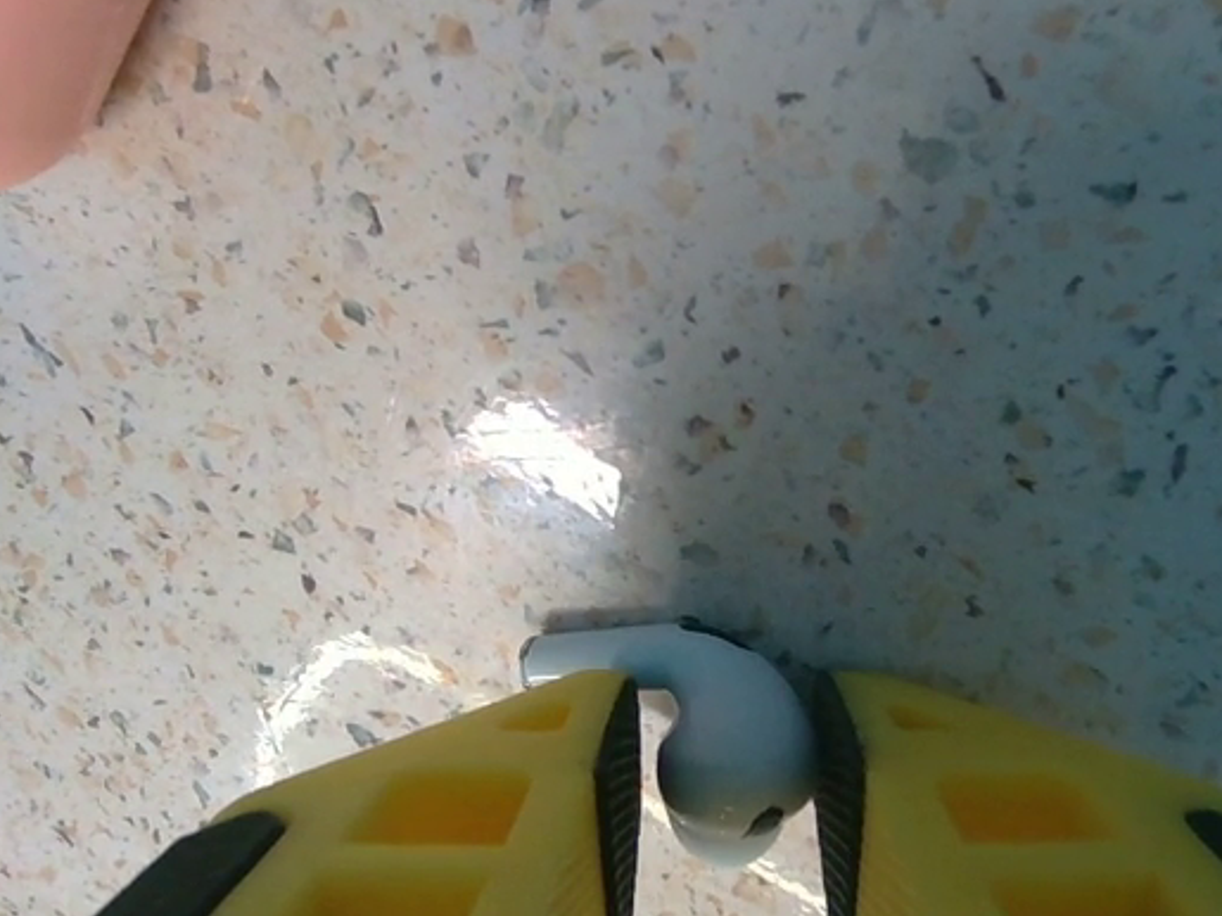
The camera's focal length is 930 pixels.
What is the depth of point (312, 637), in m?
0.110
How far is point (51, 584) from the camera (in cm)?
12.1
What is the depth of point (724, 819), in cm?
8.4
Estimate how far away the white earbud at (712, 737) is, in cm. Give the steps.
True size ≈ 2.5 cm
Endpoints: (603, 629), (790, 814)
Apparent size = √((790 - 603)² + (814 - 629)²) = 263 px
Depth = focal length × true size / apparent size = 930 × 2.5 / 263 = 8.8 cm
